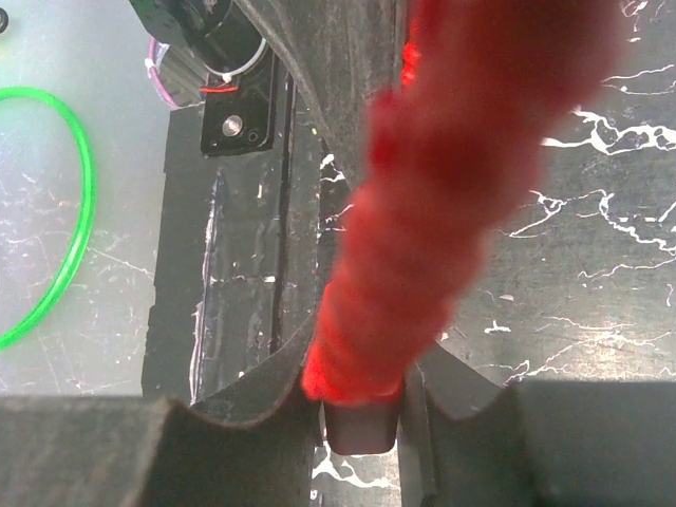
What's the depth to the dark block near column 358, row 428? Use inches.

Approximately 4.1 in.

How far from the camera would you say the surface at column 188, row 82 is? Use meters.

The camera is 0.449 m from the surface at column 188, row 82.

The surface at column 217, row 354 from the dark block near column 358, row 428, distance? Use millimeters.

Approximately 287 mm.

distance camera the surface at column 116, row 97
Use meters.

About 0.486 m.

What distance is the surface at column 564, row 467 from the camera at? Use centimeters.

3.1 cm.

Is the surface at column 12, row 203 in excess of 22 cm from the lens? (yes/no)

yes

